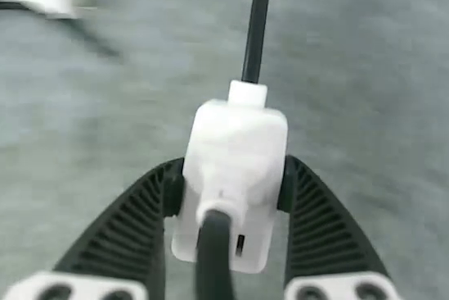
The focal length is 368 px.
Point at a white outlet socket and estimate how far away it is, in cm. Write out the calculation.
Pixel: (234, 153)
Edges: (183, 166), (280, 184)
Apparent size = √((280 - 183)² + (184 - 166)²) = 99 px
Physical size ≈ 3.2 cm
Depth = focal length × physical size / apparent size = 368 × 3.2 / 99 = 11.9 cm
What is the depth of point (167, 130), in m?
0.204
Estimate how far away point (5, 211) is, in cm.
19.9
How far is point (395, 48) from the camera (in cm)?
21.1
